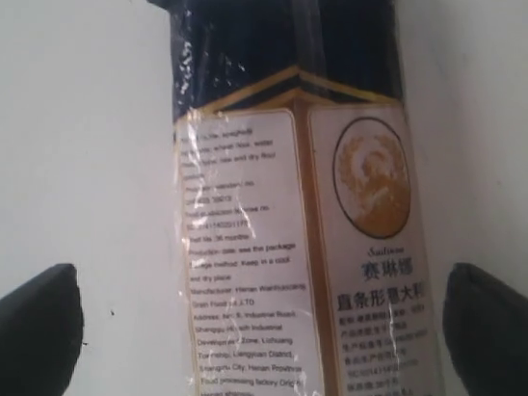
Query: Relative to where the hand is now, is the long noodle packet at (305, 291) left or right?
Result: right
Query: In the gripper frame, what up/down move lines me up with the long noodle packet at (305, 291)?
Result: 0.021 m down
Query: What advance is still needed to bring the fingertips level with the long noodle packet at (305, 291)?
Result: 0.034 m
